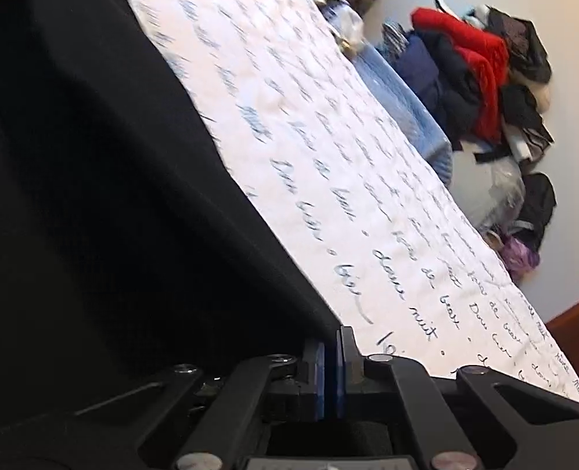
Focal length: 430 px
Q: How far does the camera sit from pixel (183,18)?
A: roughly 0.37 metres
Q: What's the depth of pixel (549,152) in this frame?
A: roughly 2.03 metres
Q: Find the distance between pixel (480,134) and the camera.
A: roughly 1.79 metres
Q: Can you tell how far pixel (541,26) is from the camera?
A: roughly 1.95 metres
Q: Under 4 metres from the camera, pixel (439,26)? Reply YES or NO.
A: YES
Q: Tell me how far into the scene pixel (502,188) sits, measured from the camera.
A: roughly 1.79 metres
